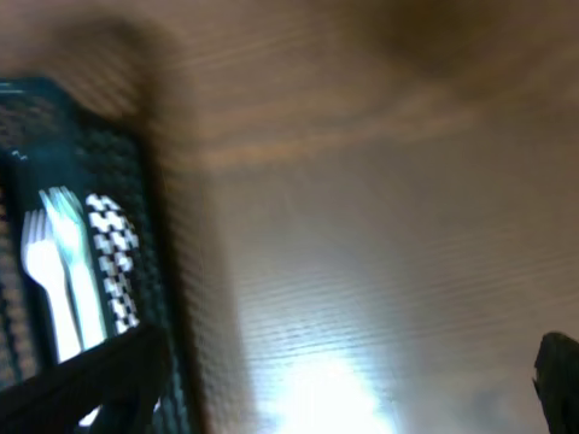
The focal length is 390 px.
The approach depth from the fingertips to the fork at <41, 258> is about 167 mm.
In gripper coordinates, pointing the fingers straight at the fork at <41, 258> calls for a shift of 222 mm left and 73 mm down.
